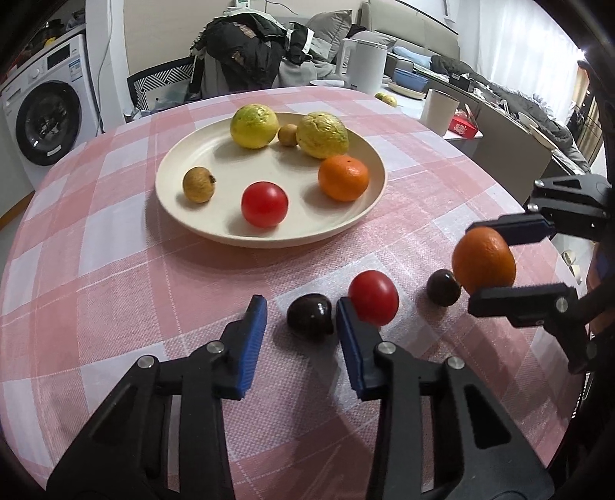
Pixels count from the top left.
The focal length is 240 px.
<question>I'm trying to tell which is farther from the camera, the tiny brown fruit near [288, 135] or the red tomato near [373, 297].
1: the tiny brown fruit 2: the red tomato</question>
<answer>1</answer>
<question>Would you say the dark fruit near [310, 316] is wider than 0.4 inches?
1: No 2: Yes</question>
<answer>2</answer>
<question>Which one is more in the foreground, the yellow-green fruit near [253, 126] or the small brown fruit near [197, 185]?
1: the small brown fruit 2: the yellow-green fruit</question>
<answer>1</answer>
